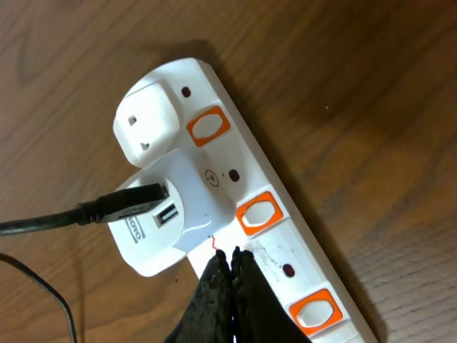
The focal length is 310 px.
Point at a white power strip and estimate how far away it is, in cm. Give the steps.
Position in the image: (191, 120)
Edges: (151, 275), (286, 192)
Span in pixels = sqrt((286 - 151)**2 + (275 - 192)**2) = 158 px
True span ~ 8.2 cm
Distance from the camera = focal length * true span / span in pixels = 310 * 8.2 / 158 = 16.1 cm
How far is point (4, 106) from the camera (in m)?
0.312
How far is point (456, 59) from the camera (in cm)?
13.2
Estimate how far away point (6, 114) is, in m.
0.311
